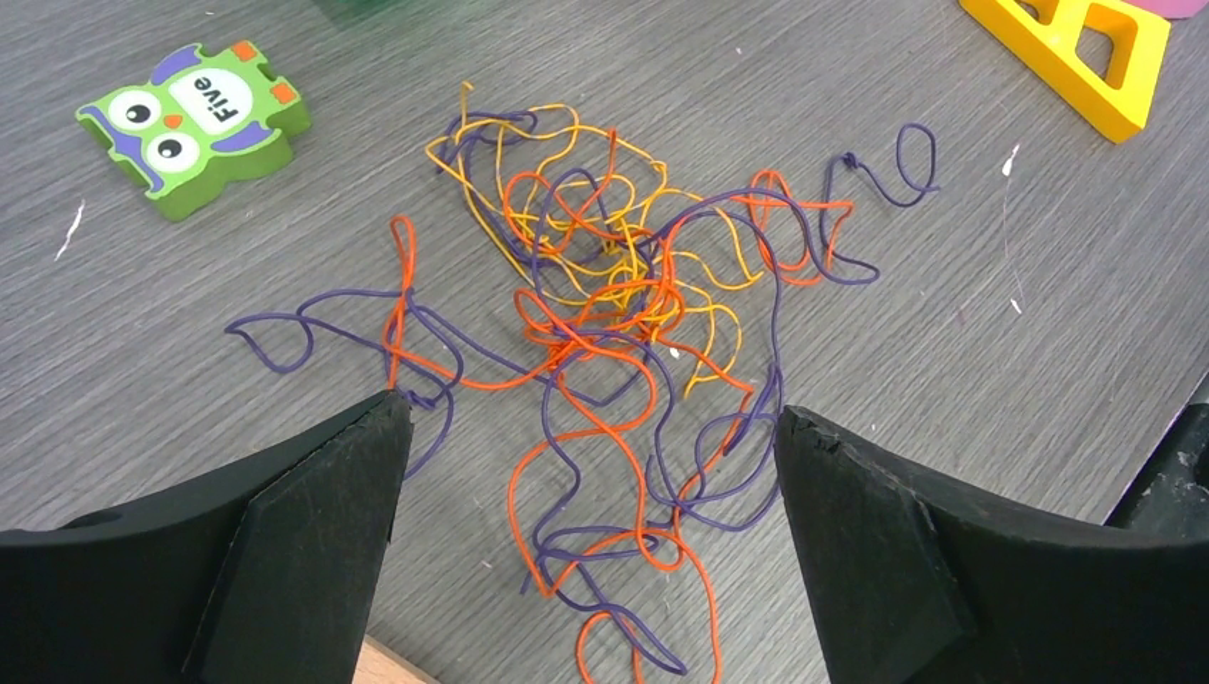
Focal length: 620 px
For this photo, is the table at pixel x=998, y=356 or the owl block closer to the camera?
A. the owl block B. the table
A
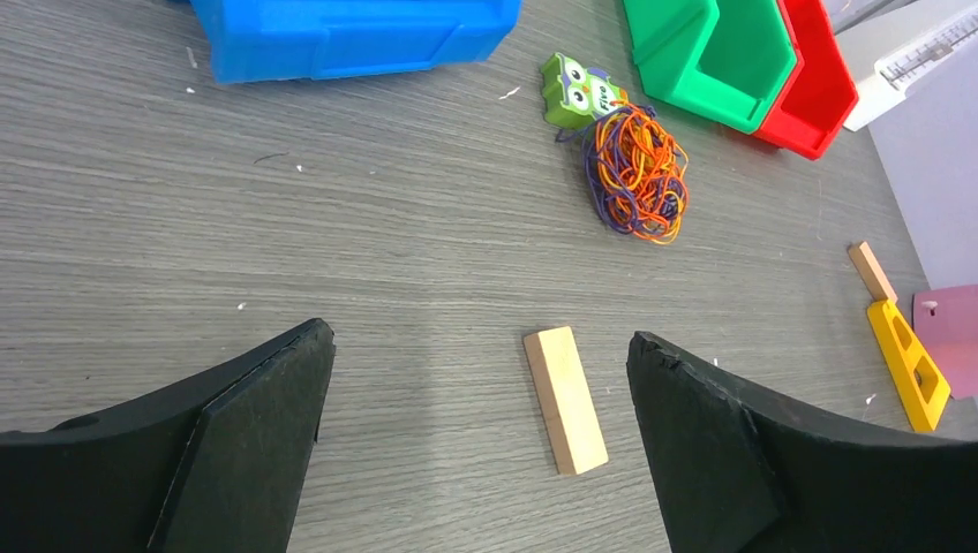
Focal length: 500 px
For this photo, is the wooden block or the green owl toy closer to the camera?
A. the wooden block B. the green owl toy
A
